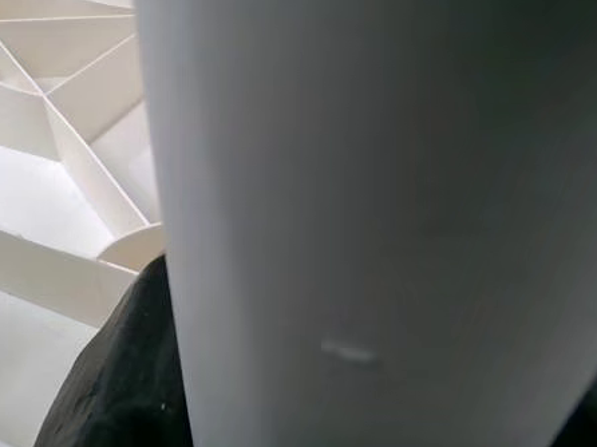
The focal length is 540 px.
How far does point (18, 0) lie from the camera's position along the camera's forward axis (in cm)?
26.7

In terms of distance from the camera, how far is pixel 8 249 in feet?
0.472

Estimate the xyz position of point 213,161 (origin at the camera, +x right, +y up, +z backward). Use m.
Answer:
(-0.008, 0.006, -0.050)

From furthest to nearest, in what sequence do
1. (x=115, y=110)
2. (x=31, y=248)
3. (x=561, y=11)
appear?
(x=115, y=110)
(x=31, y=248)
(x=561, y=11)

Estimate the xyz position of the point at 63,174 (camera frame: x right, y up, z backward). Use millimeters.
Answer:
(-87, 18, -193)

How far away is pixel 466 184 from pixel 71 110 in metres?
0.192

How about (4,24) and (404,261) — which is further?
(4,24)

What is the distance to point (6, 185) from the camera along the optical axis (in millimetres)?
188

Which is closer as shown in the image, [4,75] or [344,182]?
[344,182]

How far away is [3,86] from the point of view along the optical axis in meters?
0.194

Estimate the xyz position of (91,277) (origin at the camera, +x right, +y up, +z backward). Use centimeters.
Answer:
(-5.4, -1.4, -13.9)

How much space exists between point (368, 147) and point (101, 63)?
0.206 m

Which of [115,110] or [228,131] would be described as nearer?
[228,131]

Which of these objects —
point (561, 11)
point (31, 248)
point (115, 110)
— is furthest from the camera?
point (115, 110)

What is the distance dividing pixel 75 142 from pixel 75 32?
7.4 centimetres

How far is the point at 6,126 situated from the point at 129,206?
84 millimetres

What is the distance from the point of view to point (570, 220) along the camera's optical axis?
49 millimetres

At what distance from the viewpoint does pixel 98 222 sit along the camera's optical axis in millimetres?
175

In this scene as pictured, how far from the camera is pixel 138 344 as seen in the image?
63mm

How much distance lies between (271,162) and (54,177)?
171mm

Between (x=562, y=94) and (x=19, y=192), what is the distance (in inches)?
7.33

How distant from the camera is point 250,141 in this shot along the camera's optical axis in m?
0.046

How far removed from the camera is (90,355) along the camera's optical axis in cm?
6.9
